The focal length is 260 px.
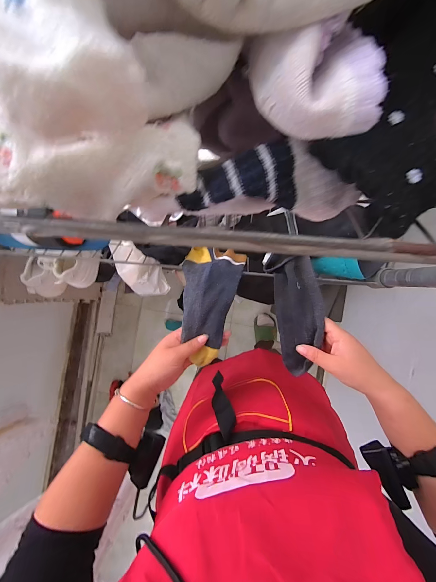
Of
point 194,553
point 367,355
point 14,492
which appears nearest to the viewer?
point 194,553

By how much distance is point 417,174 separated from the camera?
0.097m

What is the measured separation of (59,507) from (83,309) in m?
1.152

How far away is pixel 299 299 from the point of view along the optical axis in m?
0.394

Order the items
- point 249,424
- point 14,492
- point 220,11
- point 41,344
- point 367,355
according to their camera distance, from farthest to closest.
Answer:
point 41,344, point 14,492, point 249,424, point 367,355, point 220,11

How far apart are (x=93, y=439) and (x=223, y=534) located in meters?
0.221

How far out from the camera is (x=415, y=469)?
0.317 m

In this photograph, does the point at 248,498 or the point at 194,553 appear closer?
the point at 194,553

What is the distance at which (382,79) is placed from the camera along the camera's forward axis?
8.6 cm

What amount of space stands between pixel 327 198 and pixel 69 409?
163.9 cm

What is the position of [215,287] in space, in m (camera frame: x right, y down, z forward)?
(-0.005, -0.006, 0.416)

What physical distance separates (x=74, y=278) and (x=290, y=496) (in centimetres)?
68.7

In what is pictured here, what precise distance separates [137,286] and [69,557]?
501 millimetres

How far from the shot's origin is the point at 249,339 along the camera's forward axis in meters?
1.394

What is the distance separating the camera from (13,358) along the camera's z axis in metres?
0.948

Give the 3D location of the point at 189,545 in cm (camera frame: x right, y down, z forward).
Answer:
(-2.2, 20.2, 20.3)

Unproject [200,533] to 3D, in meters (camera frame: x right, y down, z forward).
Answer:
(-0.014, 0.197, 0.208)

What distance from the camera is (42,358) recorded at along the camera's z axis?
1.114 metres

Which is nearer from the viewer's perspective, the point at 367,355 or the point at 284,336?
the point at 367,355

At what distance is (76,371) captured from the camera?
4.443 feet

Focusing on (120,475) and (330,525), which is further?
(120,475)

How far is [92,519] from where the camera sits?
32.6 centimetres

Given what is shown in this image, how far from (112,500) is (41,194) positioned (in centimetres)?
42.2
